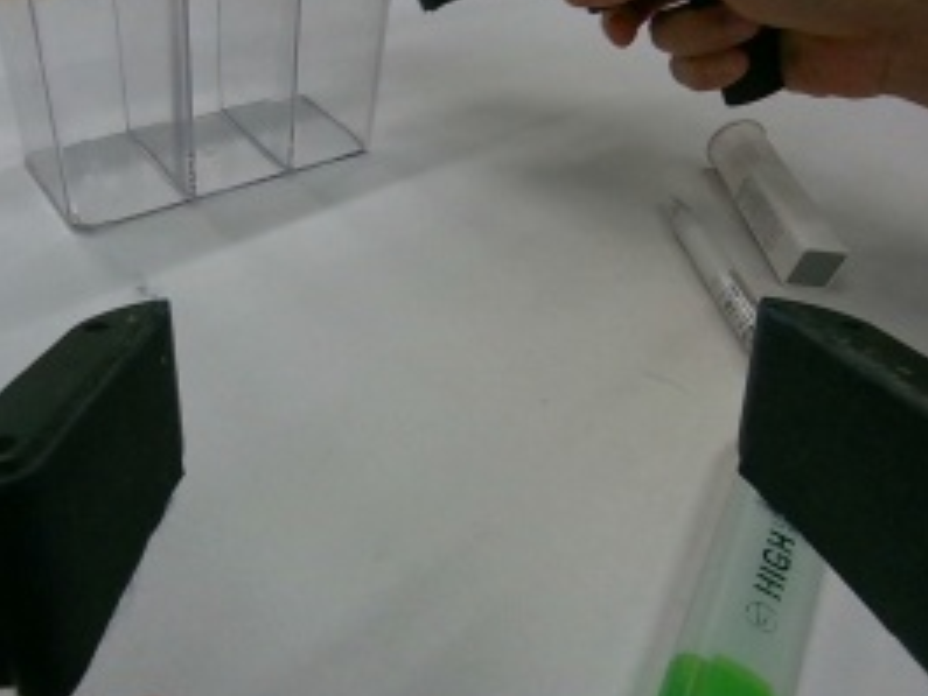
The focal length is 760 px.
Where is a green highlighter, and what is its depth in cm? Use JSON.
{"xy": [751, 613], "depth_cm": 16.9}
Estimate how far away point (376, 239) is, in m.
0.280
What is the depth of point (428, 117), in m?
0.359
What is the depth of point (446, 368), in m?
0.234
